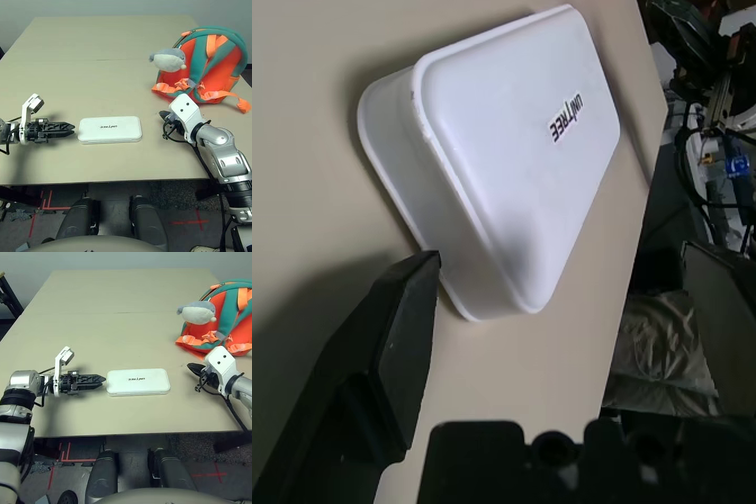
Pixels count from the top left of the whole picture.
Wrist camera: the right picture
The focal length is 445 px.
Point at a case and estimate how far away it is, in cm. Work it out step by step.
Location: (496, 164)
Endpoints: (458, 42), (552, 292)
Apparent size = √((552 - 458)² + (292 - 42)²) = 267 px
True size ≈ 9.6 cm
Distance = focal length × true size / apparent size = 445 × 9.6 / 267 = 16.0 cm
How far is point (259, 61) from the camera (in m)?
0.117
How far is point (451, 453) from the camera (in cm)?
6.4
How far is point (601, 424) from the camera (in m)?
0.066
